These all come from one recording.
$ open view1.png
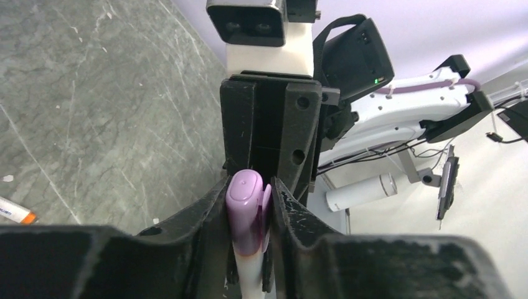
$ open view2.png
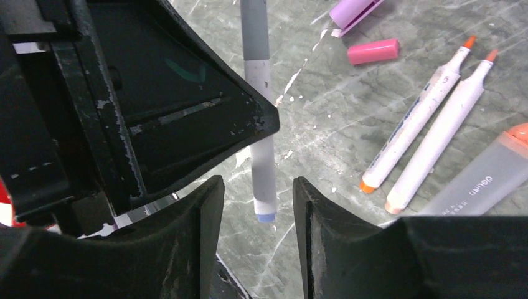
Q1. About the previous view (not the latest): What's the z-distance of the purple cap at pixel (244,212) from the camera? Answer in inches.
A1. 4.4 inches

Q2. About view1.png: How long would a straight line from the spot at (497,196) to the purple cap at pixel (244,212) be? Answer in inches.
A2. 54.4 inches

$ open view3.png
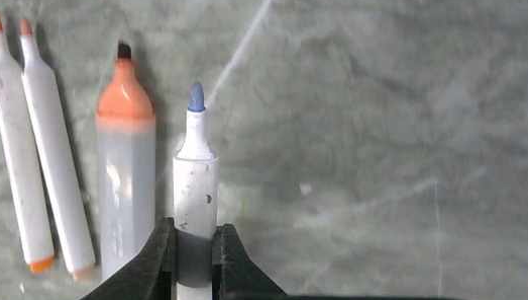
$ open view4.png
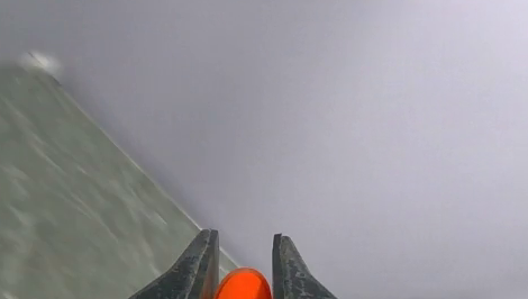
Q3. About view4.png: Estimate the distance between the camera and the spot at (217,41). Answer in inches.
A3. 29.9 inches

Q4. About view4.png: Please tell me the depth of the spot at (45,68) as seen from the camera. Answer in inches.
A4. 30.0 inches

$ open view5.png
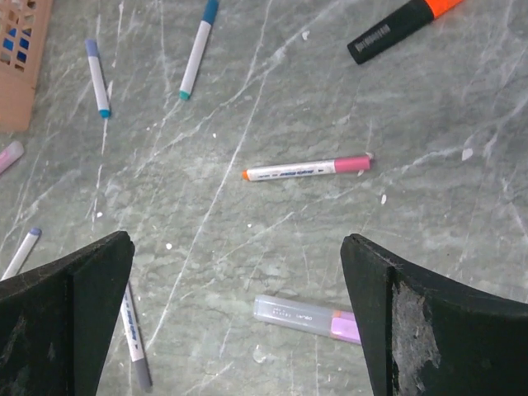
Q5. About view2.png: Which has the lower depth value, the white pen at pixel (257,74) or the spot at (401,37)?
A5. the white pen at pixel (257,74)

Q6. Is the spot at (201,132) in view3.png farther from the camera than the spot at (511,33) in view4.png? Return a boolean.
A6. false

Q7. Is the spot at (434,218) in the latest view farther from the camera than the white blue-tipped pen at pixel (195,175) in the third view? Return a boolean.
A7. true

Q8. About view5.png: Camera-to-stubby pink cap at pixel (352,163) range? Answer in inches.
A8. 12.8 inches

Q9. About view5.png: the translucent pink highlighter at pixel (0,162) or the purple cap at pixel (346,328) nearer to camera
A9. the purple cap

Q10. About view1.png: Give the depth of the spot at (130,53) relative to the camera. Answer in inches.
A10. 17.1 inches

